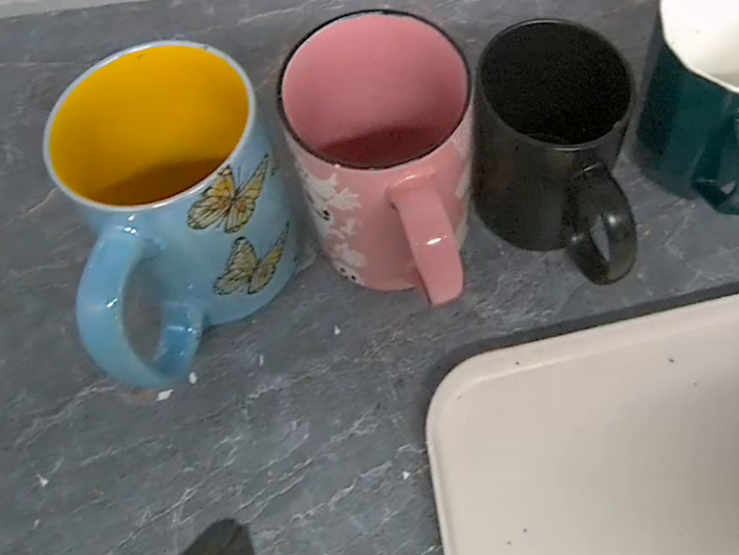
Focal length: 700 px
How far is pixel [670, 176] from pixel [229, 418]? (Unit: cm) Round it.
26 centimeters
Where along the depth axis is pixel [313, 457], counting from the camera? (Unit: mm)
370 millimeters
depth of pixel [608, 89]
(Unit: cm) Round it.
35 centimeters
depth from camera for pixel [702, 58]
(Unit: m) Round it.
0.36 meters
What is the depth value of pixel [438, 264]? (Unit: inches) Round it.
11 inches
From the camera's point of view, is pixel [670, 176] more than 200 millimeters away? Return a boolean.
true
